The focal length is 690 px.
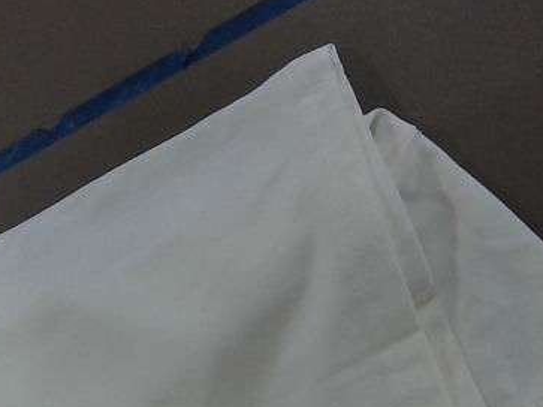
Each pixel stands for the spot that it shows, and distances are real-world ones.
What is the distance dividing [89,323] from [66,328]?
0.48 inches

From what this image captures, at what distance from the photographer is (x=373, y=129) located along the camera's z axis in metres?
0.28

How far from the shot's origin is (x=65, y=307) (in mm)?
318

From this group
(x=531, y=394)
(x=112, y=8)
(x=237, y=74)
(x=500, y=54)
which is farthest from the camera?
(x=112, y=8)

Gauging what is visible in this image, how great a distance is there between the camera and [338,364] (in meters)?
0.27

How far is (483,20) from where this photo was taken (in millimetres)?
274

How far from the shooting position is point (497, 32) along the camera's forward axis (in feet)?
0.89

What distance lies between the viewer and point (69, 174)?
0.33m

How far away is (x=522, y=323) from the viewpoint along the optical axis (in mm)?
250

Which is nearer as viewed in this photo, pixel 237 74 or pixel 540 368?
pixel 540 368

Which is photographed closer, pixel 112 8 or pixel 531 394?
pixel 531 394

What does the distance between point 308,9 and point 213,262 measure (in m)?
0.12

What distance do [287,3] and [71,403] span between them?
19.9cm

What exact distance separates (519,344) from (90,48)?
0.23m

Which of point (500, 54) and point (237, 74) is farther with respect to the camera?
point (237, 74)

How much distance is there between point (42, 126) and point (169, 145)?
0.07 meters

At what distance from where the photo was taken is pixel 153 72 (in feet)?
1.05

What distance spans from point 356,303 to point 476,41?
11.5 cm

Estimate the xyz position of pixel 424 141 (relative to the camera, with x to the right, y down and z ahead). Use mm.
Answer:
(61, -25, 273)

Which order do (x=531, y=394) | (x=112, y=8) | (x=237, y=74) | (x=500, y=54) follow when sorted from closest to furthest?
(x=531, y=394) < (x=500, y=54) < (x=237, y=74) < (x=112, y=8)

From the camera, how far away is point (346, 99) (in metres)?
0.29

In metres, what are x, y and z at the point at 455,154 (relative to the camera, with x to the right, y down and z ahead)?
(0.073, -0.019, 0.270)

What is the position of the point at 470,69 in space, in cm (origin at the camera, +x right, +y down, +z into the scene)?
(7.9, -5.4, 27.3)
